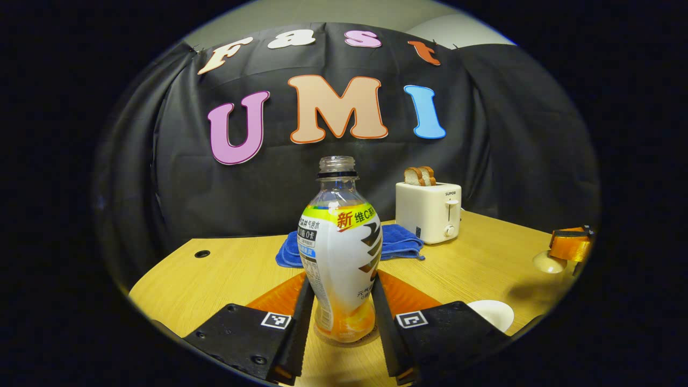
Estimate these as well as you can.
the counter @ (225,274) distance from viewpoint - 28.6 centimetres.
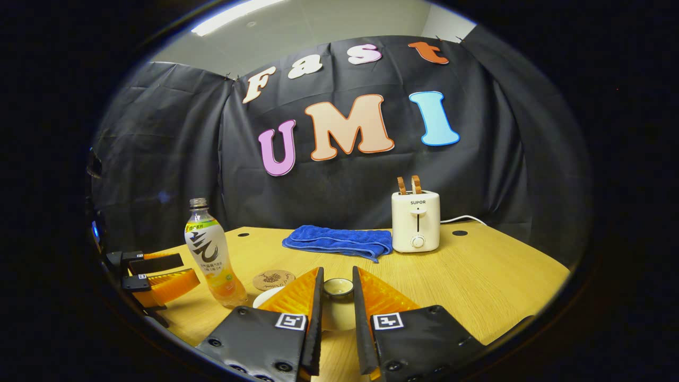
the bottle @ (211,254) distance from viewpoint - 16.7 centimetres.
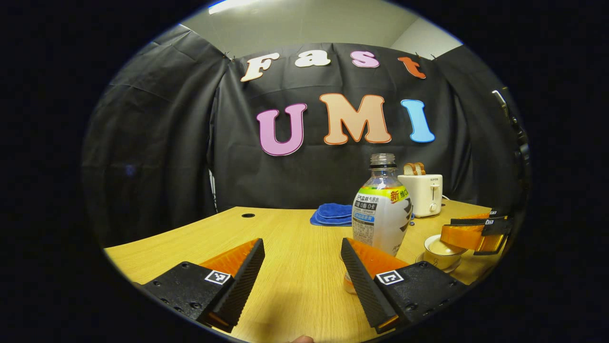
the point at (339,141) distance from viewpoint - 72.3 centimetres.
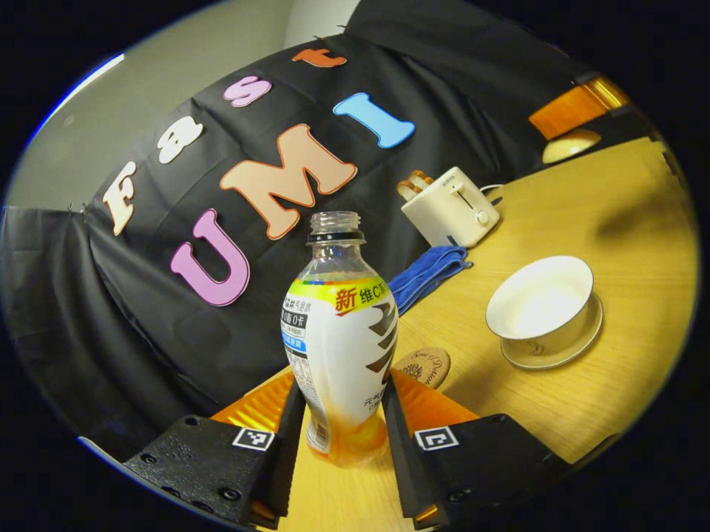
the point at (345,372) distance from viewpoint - 9.4 centimetres.
